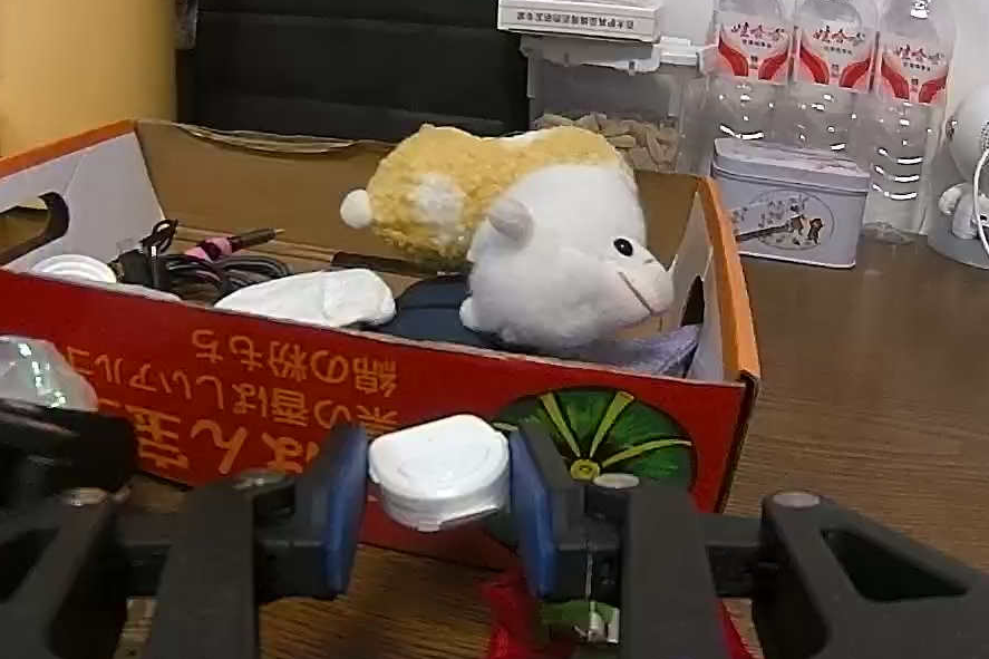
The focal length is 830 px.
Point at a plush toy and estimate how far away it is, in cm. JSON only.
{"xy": [434, 190], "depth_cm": 30.4}
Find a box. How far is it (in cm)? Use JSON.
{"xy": [793, 204], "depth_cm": 49.0}
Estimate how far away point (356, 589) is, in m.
0.212
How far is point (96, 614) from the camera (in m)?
0.075
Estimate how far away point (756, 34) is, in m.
0.545
